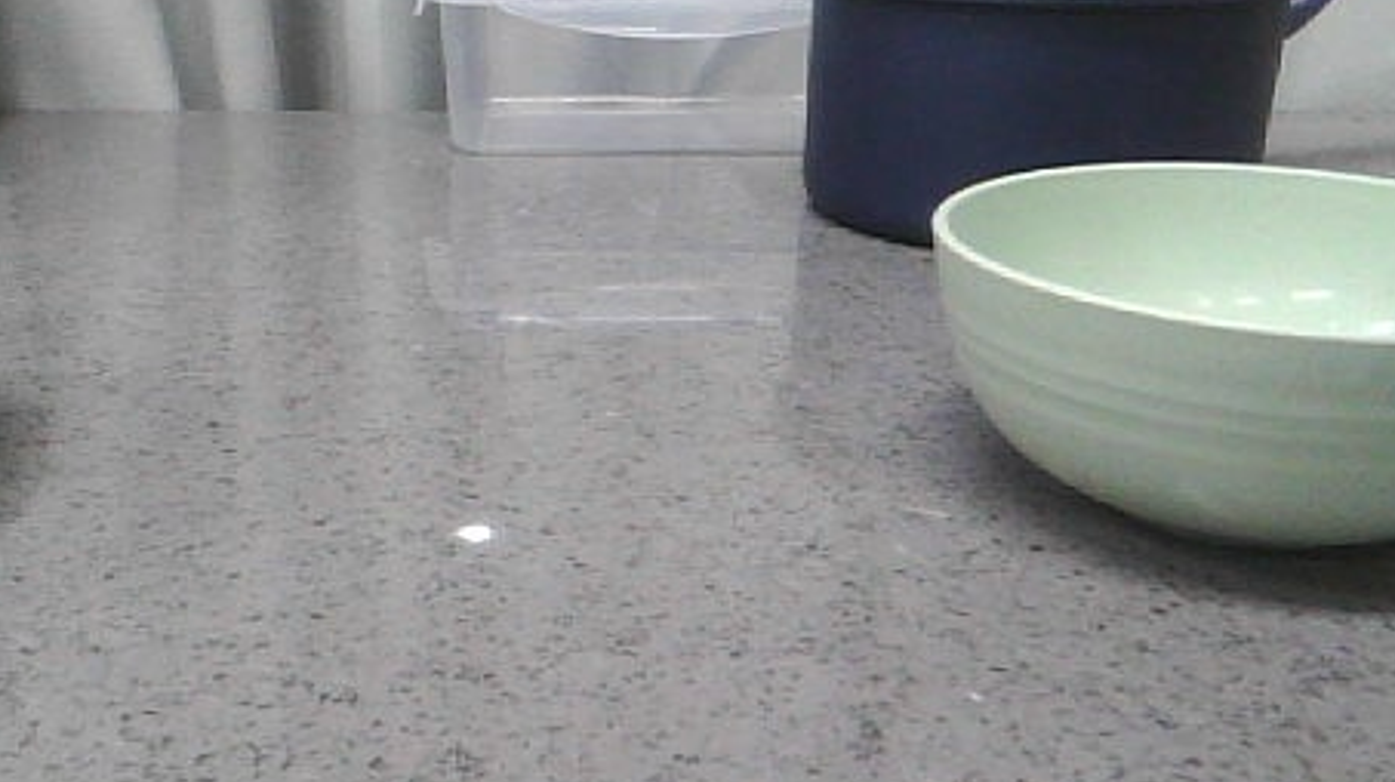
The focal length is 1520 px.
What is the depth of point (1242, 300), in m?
0.370
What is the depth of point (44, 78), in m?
0.745
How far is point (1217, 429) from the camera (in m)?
0.266
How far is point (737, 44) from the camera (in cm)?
76.6
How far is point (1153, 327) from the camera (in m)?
0.263
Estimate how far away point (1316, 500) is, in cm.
26.9
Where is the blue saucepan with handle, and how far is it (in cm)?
(1005, 35), 47.3 cm
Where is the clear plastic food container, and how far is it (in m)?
(651, 50), 0.816 m
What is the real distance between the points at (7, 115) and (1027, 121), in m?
0.507
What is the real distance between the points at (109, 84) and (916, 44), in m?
0.427
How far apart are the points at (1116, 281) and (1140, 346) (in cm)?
11.7
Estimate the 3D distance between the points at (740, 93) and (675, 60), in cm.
5.4
